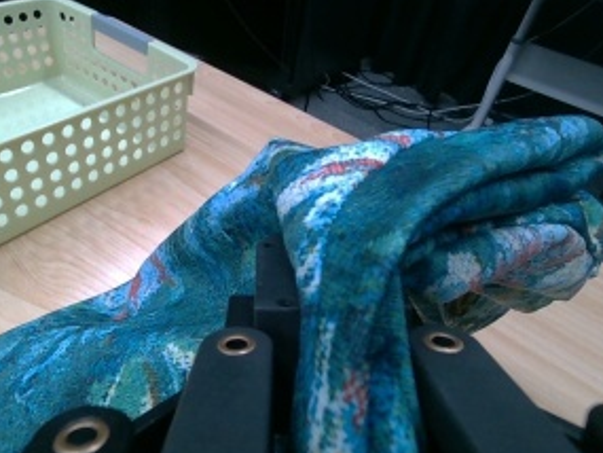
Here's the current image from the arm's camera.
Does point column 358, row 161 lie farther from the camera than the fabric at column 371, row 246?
yep
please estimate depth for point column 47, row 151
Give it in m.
0.30m
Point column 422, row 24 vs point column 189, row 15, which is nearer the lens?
point column 189, row 15
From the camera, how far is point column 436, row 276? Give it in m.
0.09m
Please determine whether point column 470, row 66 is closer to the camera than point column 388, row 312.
nope
